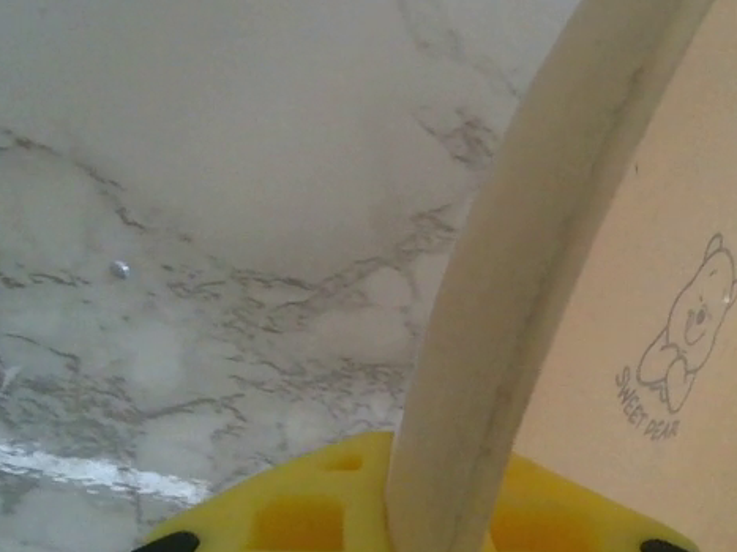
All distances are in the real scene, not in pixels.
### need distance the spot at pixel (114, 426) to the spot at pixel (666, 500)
Taking depth into account, the spot at pixel (114, 426) and the spot at pixel (666, 500) are 0.129 m apart.

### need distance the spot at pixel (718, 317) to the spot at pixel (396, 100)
Taking depth into account, the spot at pixel (718, 317) and the spot at pixel (396, 100) are 0.091 m apart.

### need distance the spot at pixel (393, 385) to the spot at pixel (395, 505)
Taking depth into account, the spot at pixel (393, 385) and the spot at pixel (395, 505) are 0.115 m apart.

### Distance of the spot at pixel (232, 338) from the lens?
The range from the camera to the spot at pixel (232, 338) is 0.143 m.

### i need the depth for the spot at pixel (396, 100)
The distance between the lens and the spot at pixel (396, 100) is 0.151 m.

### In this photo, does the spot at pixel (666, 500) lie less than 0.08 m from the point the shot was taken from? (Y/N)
N

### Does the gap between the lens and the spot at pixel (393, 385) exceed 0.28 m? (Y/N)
N

